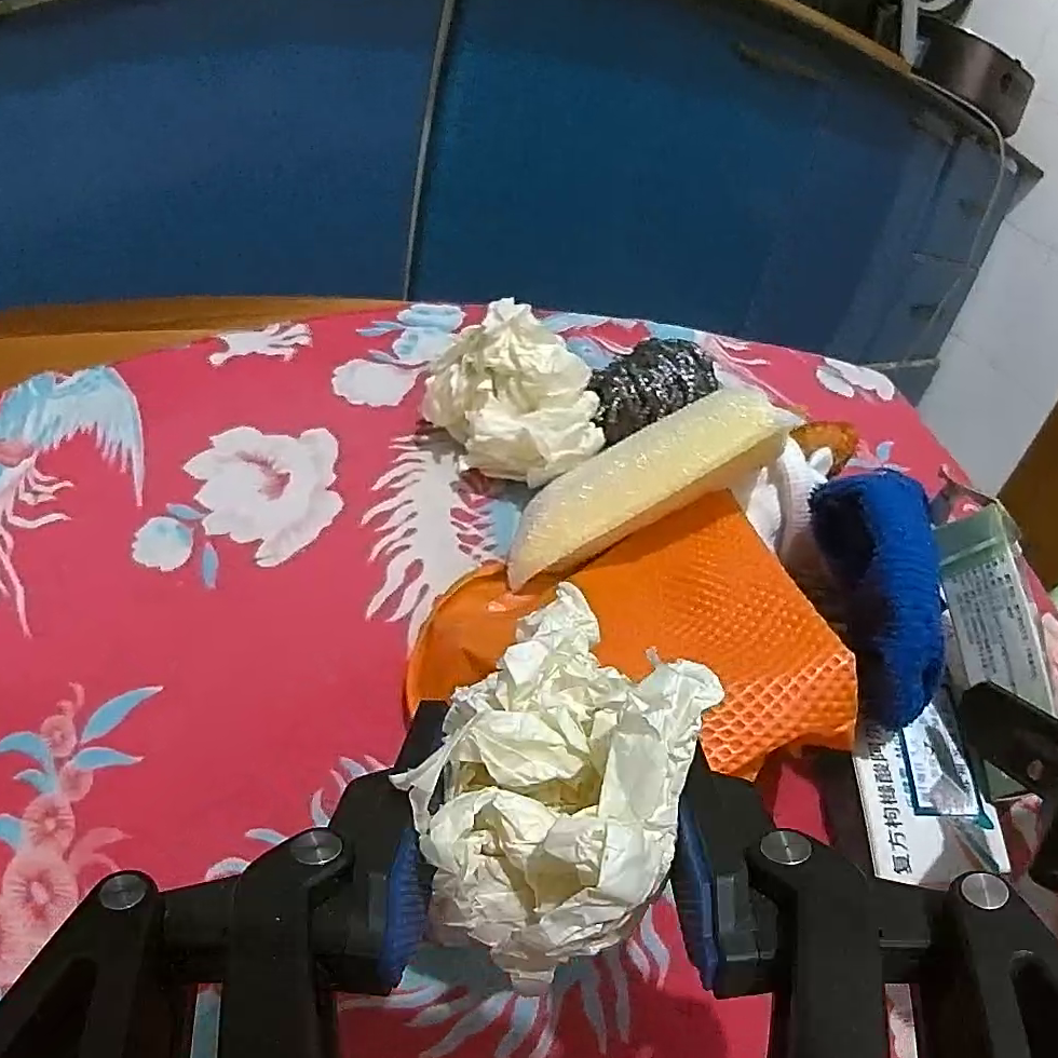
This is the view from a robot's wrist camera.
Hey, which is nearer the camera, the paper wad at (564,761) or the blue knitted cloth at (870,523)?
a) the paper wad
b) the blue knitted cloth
a)
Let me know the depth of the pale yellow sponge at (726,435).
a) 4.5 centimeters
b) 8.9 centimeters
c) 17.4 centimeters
c)
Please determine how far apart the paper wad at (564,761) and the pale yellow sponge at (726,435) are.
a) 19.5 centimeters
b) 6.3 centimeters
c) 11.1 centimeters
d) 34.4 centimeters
c)
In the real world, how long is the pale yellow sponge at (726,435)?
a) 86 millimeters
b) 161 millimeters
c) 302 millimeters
a)
